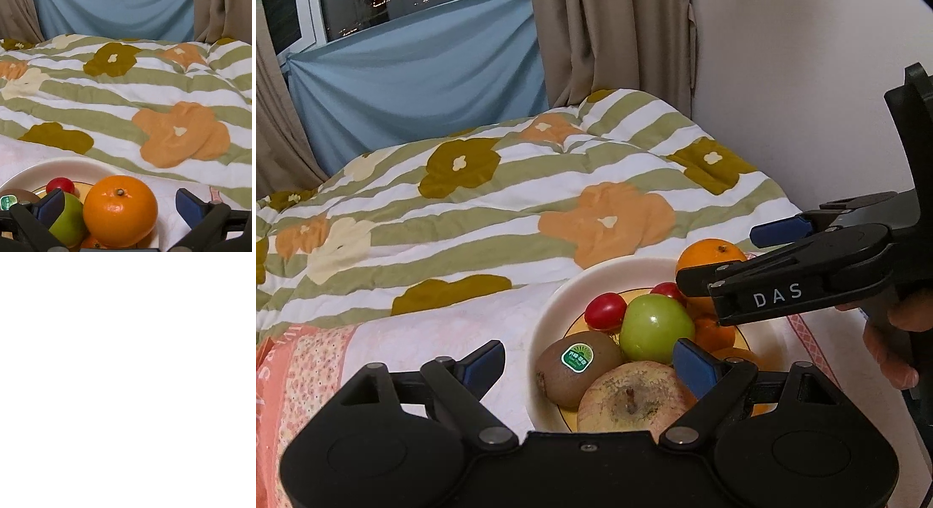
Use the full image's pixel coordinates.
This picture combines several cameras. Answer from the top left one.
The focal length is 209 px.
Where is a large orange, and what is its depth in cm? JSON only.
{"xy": [119, 210], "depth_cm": 14.4}
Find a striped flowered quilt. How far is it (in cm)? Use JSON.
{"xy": [143, 104], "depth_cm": 65.1}
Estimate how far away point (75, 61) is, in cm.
91.3
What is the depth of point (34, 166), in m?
0.241
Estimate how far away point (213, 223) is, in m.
0.073
